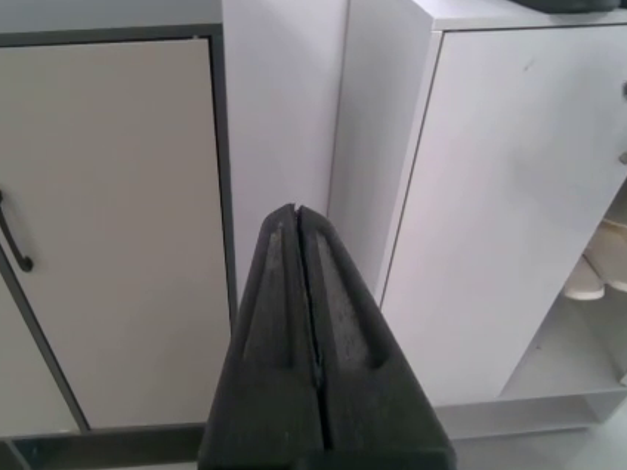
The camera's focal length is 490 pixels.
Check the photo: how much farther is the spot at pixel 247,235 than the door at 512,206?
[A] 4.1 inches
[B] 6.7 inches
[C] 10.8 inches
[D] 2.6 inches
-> [C] 10.8 inches
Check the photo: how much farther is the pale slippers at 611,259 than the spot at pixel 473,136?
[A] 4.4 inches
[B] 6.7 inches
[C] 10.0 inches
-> [C] 10.0 inches
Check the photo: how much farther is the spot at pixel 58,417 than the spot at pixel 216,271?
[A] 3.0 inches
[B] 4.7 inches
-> [B] 4.7 inches
